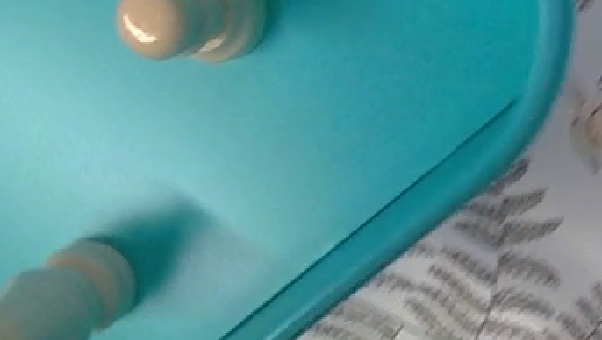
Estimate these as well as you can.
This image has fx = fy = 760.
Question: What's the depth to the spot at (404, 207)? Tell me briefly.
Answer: 5.1 inches.

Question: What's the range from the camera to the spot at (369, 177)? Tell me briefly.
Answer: Maybe 5.2 inches.

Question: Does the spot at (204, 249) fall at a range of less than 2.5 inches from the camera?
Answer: no

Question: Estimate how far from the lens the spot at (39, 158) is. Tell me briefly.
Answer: Roughly 5.9 inches.

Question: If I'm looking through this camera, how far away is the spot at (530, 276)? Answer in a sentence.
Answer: It's 5.2 inches away.

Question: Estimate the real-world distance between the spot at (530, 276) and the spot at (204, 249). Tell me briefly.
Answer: Just about 2.4 inches.

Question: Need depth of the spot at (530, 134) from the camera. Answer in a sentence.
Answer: I'd say 4.7 inches.

